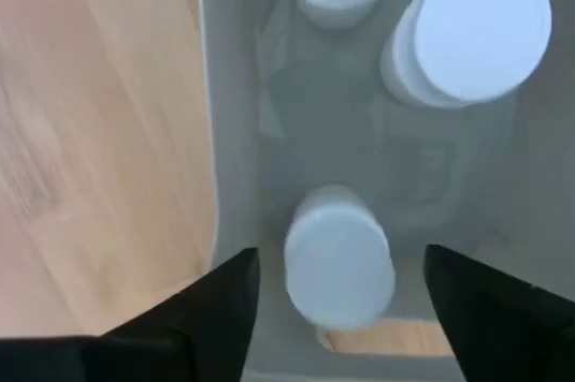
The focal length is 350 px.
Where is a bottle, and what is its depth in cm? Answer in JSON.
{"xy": [336, 267], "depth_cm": 10.7}
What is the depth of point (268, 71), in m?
0.172
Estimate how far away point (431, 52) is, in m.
0.101
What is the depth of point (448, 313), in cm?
9.1
